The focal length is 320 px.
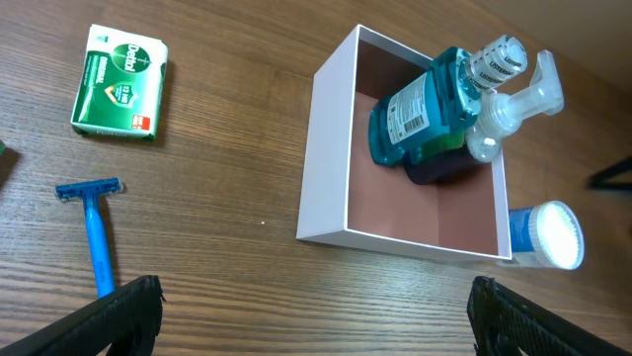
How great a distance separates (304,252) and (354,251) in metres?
0.057

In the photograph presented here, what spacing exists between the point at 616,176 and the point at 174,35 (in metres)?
0.449

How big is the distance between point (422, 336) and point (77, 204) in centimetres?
35.2

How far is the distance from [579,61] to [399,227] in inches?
26.04

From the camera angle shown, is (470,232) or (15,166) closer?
(15,166)

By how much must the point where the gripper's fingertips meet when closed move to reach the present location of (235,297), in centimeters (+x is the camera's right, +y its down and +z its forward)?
(-6.9, 6.8, 18.0)

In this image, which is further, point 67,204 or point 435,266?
point 435,266

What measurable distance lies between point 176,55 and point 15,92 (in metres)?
0.125

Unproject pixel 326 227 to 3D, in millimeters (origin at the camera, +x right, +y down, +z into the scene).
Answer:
(8, 40, 258)

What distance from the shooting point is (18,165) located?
232 millimetres

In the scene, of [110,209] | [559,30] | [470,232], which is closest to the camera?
[110,209]

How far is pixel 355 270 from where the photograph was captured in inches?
13.08

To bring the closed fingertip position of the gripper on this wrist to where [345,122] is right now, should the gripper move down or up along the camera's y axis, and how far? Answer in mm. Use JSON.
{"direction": "up", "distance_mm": 81}

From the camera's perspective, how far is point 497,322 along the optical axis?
0.265 ft

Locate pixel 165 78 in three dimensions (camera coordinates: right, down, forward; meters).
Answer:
(-0.139, -0.092, 0.294)

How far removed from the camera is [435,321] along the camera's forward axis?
0.362m

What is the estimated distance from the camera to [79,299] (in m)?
0.229

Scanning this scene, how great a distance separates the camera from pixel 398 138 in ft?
1.094

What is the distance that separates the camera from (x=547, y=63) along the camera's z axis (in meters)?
0.275

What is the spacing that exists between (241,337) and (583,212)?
612 mm

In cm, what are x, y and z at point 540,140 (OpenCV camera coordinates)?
(39.1, -6.6, 55.4)

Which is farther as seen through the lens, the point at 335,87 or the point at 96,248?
the point at 335,87

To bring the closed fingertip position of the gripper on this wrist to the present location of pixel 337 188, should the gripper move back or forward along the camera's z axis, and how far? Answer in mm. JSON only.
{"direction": "forward", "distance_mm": 160}

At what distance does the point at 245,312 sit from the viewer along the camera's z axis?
276mm

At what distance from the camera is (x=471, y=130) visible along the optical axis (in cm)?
31.3

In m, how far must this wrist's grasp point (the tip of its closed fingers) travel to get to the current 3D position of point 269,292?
0.210

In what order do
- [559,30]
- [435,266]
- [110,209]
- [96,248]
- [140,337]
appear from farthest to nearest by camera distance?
[559,30]
[435,266]
[110,209]
[96,248]
[140,337]
